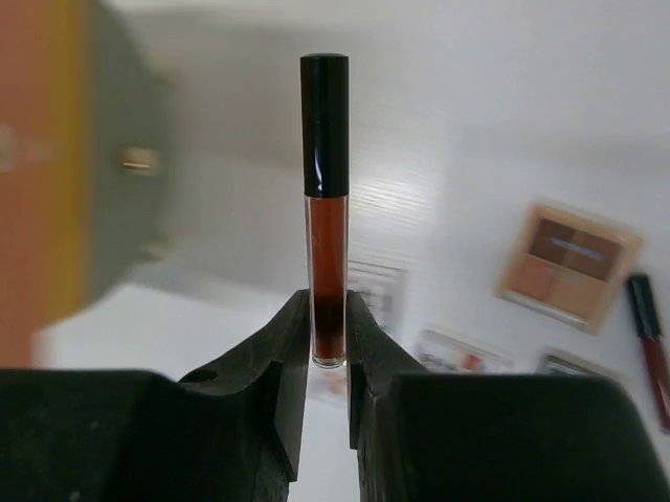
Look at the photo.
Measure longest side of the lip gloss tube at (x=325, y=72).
4.0 inches

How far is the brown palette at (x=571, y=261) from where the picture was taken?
10.5 inches

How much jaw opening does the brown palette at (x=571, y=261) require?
2.7 inches

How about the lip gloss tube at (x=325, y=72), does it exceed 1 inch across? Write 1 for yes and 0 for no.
0

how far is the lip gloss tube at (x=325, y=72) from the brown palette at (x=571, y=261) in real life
8.9 inches

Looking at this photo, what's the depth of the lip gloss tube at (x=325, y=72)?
4.2 inches

